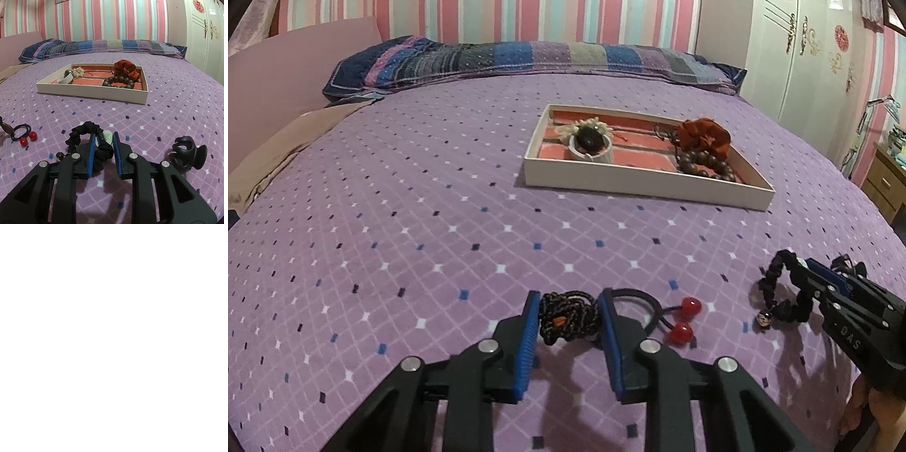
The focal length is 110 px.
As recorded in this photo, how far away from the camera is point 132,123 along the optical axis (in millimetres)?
189

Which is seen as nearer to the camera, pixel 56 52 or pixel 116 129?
pixel 116 129

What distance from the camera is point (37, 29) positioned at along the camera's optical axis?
1.182m

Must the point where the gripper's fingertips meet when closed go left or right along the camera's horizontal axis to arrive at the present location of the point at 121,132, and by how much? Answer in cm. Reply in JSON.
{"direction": "right", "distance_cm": 2.6}

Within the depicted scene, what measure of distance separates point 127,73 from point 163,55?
995mm

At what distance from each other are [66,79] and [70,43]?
3.798ft

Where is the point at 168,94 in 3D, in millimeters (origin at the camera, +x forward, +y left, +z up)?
(280, -166, 48)

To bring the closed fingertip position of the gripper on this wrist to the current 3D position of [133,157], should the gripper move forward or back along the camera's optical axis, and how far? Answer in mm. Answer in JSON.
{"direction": "back", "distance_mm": 56}

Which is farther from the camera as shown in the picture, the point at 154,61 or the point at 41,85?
the point at 154,61

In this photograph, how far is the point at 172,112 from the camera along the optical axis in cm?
21.3

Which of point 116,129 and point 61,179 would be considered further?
point 116,129

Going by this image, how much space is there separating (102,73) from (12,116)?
14.03 inches

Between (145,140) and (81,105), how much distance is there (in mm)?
152

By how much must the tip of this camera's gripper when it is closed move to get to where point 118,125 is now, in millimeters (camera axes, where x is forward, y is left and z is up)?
(53, -22, 11)

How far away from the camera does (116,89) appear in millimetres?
232

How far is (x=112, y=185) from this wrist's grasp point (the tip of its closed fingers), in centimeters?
6.0

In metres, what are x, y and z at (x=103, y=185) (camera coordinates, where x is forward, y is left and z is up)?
(0.102, 0.008, -0.086)

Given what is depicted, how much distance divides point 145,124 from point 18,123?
275mm

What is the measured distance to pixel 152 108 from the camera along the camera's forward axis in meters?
0.229

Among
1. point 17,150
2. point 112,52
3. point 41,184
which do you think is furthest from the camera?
point 112,52

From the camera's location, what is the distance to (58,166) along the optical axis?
63 millimetres

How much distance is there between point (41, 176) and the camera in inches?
1.79

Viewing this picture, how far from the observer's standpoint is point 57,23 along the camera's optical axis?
1197 mm

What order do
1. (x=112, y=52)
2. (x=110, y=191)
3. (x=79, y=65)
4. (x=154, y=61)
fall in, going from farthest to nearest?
(x=112, y=52), (x=154, y=61), (x=79, y=65), (x=110, y=191)

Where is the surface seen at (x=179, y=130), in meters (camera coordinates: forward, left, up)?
(0.169, -0.128, -0.035)

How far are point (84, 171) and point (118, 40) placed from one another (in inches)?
48.89

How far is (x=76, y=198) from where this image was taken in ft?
0.283
